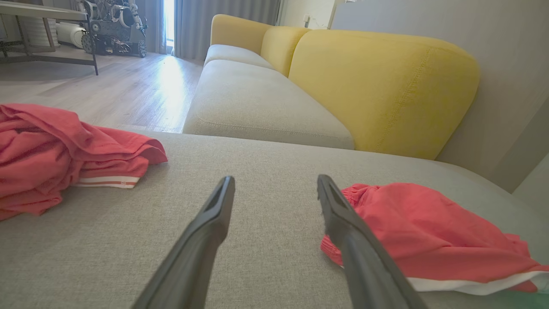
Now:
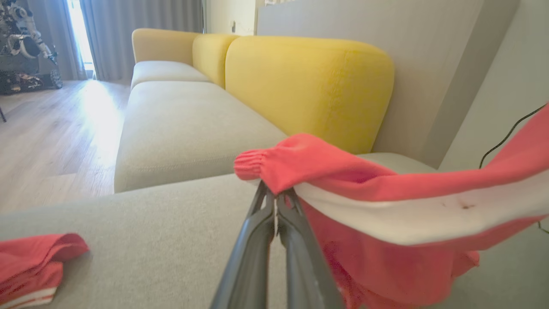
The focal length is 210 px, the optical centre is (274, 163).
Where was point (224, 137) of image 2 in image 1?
[286, 113]
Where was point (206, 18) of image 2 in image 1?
[281, 12]
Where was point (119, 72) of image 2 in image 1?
[194, 53]
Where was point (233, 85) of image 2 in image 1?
[297, 74]
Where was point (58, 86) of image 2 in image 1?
[142, 55]
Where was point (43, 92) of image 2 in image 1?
[130, 58]
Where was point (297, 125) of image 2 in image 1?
[358, 118]
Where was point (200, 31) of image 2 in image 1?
[273, 24]
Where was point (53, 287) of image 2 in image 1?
[136, 177]
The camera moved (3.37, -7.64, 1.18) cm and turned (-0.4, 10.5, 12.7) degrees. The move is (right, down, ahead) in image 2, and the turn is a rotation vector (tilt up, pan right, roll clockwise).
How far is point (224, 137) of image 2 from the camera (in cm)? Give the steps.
In image 1: (286, 113)
Lens distortion: small
Corrected for the turn = (286, 113) rotated by (0.4, -10.5, -12.7) degrees = (236, 114)
Shift in y = 114 - 137 = -23 px
Pixels from centre = 114 - 163 = -49 px
Depth = (focal length · move down - pixels from centre · move ahead) / shift = (210 · (-7.64) - (-49) · 1.18) / (-23) = (-1604.4 - (-57.82)) / (-23) = -1546.58 / (-23) = 67.2 cm
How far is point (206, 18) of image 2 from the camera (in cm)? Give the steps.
In image 1: (281, 12)
Lens distortion: small
Corrected for the turn = (281, 12) rotated by (0.4, -10.5, -12.7) degrees = (208, 12)
Shift in y = 12 - 18 = -6 px, too small to triangulate
Depth by eye ≈ 284.1 cm
